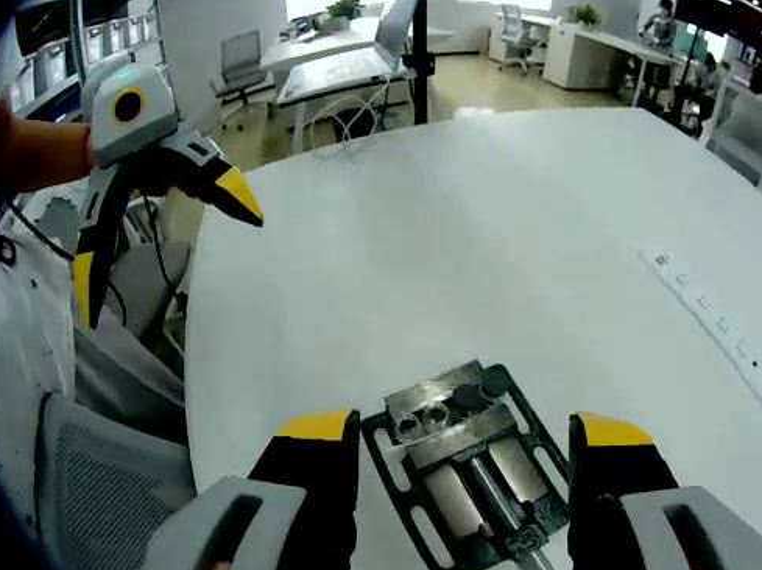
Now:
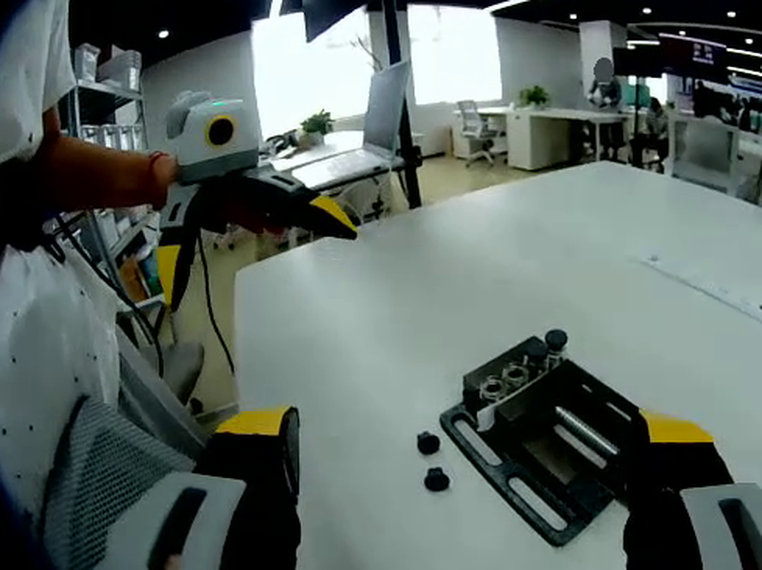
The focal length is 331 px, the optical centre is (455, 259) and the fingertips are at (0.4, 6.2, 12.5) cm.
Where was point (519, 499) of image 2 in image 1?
[417, 529]
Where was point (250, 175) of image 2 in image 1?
[167, 144]
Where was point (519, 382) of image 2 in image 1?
[438, 425]
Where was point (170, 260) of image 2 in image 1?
[85, 268]
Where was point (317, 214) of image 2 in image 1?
[222, 194]
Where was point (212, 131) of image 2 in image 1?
[118, 108]
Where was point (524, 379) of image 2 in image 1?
[444, 422]
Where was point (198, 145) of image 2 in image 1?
[108, 125]
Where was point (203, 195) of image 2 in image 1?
[118, 177]
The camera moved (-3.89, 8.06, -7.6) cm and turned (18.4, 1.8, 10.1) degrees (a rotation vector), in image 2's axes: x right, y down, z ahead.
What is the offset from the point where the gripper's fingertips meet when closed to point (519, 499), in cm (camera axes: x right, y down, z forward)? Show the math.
In image 1: (417, 529)
Lens distortion: too large to triangulate
Depth ≈ 18.7 cm
Right of the camera ≈ 4.5 cm
Down from the camera ≈ 17.0 cm
Offset = (right, down, depth) - fingertips = (4.5, 17.0, 18.7) - (0.4, 6.2, 12.5) = (4.1, 10.8, 6.2) cm
If I closed now, would that point be between the fingertips? no
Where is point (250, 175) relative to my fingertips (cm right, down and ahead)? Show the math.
In image 1: (167, 144)
Lens distortion: large, but it has little effect on this depth
Without the rotation = (167, 144) rotated by (-18.4, -1.8, -10.1) degrees = (152, 304)
Parallax in y = 304 - 175 = 129 px
Pixels from centre = 304 - 259 = 45 px
Depth = (focal length · move down - pixels from centre · move ahead) / parallax = (331 · 8.06 - 45 · (-7.6)) / 129 = (2667.86 - (-342)) / 129 = 3009.86 / 129 = 23.3 cm
Right of the camera ≈ -17.3 cm
Down from the camera ≈ -7.1 cm
Offset = (right, down, depth) - fingertips = (-17.3, -7.1, 23.3) - (0.4, 6.2, 12.5) = (-17.7, -13.3, 10.8) cm
If I closed now, would that point be between the fingertips? no
